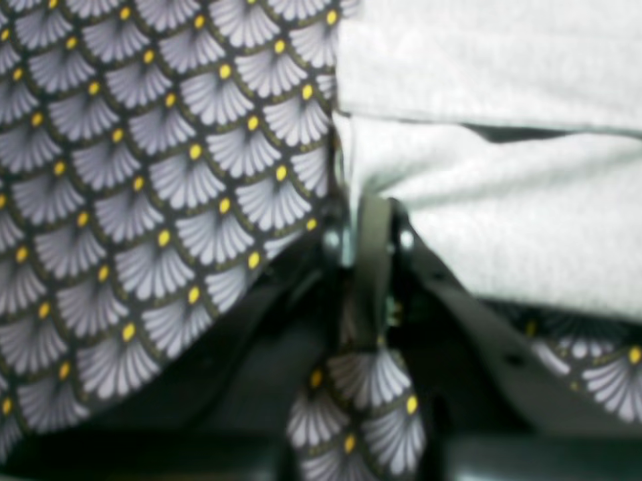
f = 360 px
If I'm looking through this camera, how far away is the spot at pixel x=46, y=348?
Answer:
Estimated at 16 cm.
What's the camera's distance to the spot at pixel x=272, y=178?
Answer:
Maybe 16 cm.
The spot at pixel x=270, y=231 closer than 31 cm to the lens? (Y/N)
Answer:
Y
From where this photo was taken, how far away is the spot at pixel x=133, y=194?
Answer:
Depth: 17 cm.
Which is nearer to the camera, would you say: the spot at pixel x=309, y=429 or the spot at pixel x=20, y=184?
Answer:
That would be the spot at pixel x=309, y=429.
